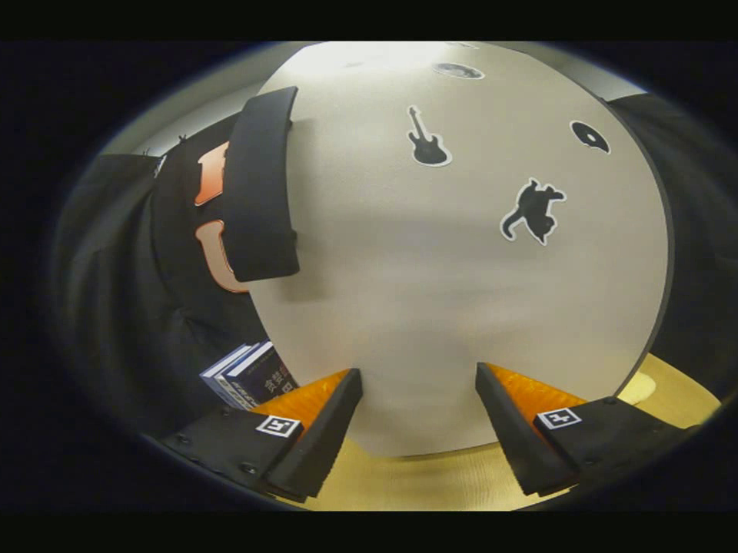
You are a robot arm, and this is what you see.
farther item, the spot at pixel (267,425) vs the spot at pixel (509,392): spot at pixel (509,392)
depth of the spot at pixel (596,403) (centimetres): 5.8
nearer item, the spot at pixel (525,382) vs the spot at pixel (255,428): spot at pixel (255,428)
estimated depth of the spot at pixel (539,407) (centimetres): 7.7
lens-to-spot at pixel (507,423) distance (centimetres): 7.9
